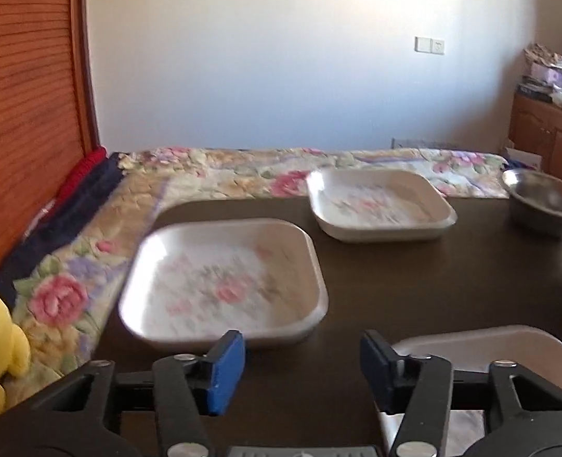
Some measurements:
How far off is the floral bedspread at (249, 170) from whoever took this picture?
About 1.28 m
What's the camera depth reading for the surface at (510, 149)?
About 1.92 m
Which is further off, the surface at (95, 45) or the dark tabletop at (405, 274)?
The surface at (95, 45)
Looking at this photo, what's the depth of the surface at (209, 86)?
About 2.00 m
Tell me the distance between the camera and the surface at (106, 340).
About 0.26 m
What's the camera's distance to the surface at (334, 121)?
About 2.10 m
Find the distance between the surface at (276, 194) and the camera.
About 1.11 m
